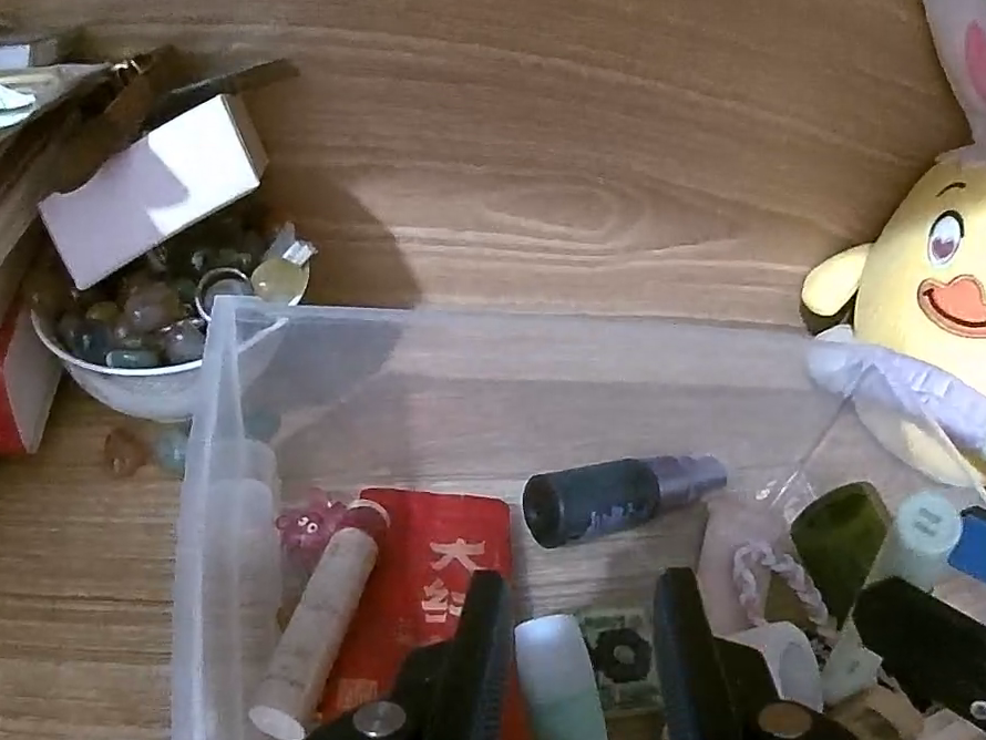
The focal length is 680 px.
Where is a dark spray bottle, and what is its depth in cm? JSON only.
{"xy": [612, 496], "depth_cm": 23.6}
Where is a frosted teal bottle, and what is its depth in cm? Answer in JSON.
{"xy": [573, 735], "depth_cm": 17.3}
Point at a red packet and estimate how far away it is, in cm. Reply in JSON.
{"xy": [434, 602], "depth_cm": 20.1}
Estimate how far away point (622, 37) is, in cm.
25.8
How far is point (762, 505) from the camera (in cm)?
29.0
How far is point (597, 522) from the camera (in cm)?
23.1
